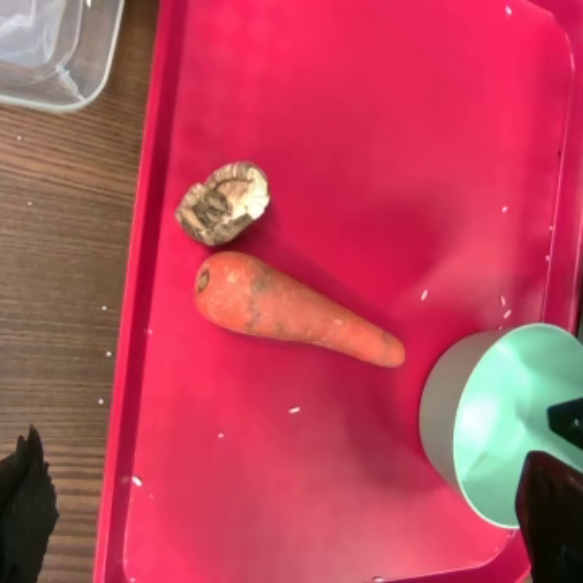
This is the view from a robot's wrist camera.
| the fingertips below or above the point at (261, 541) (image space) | above |
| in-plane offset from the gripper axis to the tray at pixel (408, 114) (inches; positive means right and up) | 2.9, 1.2 |
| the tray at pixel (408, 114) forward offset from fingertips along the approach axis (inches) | 10.0 |
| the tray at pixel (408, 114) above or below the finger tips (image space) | above |
